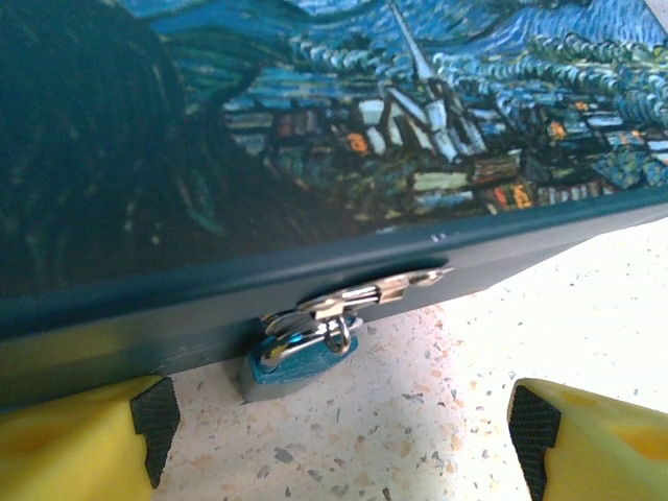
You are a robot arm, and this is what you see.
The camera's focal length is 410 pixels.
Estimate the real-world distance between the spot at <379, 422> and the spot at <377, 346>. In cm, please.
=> ~2.1 cm.
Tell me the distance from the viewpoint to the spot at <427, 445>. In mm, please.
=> ~113 mm.
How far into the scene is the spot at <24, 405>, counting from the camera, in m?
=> ~0.075 m.
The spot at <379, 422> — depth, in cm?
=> ~11.2 cm.
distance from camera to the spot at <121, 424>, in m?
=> ~0.073 m.
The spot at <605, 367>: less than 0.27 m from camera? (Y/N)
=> Y.
